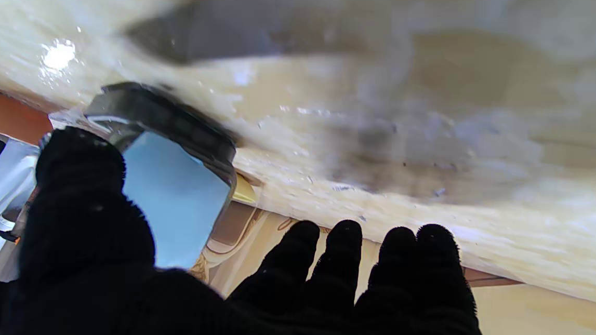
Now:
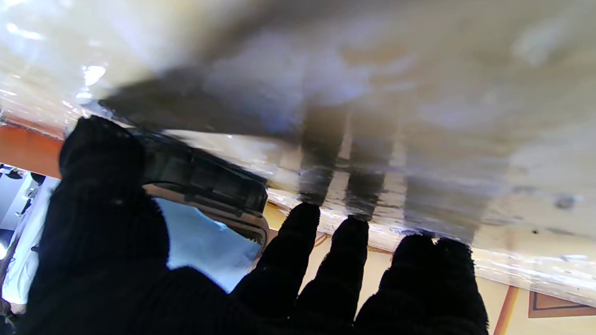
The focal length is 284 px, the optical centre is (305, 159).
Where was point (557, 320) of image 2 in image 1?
[479, 290]
